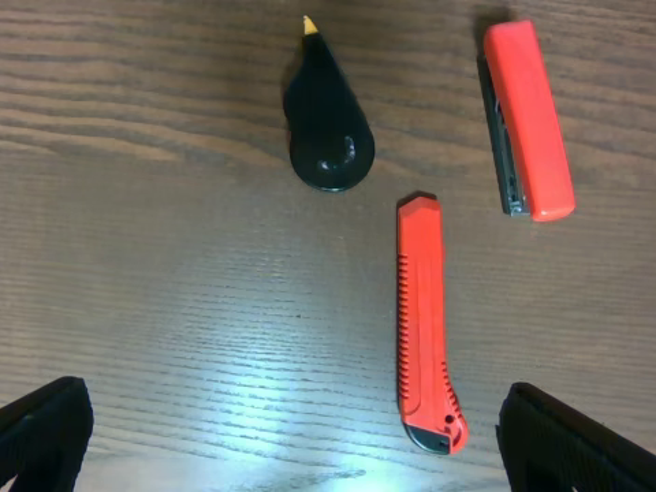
The surface at (586, 179) — depth? Use inches. No need to be exact. Number only. 11
what depth is the surface at (339, 122) at
Use inches. No need to be exact. Number only. 9
Please report the distance between the lens and the surface at (574, 432). Use inches. No need to be exact. Number only. 3
Depth estimate for the surface at (104, 354), please. Use inches. No need to be exact. Number only. 10
